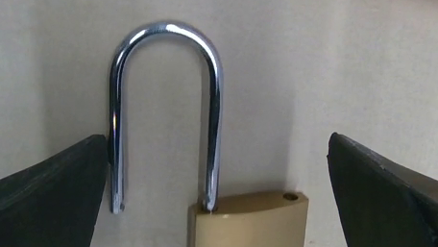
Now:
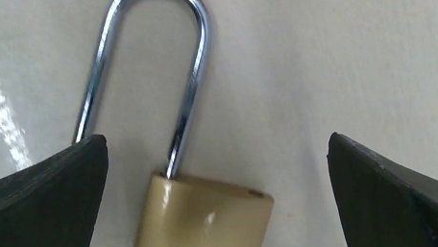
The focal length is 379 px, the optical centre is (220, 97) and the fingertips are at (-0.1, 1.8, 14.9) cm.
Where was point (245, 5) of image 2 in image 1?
[344, 53]
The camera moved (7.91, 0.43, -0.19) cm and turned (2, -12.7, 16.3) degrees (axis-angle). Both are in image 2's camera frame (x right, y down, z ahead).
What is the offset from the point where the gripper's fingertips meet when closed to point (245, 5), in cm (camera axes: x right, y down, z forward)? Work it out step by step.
Same point in image 1: (344, 53)
Lens distortion: small
With the camera's turn undone = (344, 53) rotated by (-2, 12.7, -16.3) degrees = (426, 14)
Disparity in x = 426 - 245 = 181 px
Pixels from centre = 426 - 220 = 206 px
Depth = (focal length * move right - pixels from centre * move ahead) / disparity = (379 * 7.91 - 206 * (-0.19)) / 181 = (2997.89 - (-39.14)) / 181 = 3037.03 / 181 = 16.8 cm
Right of the camera = (x - centre x) * depth / focal length = (245 - 220) * 16.8 / 379 = 1.1 cm
Down from the camera = (y - centre y) * depth / focal length = (5 - 97) * 16.8 / 379 = -4.1 cm
Offset = (right, down, depth) - fingertips = (1.1, -4.1, 16.8) - (-0.1, 1.8, 14.9) = (1.2, -5.9, 1.9) cm
Between the fingers? no
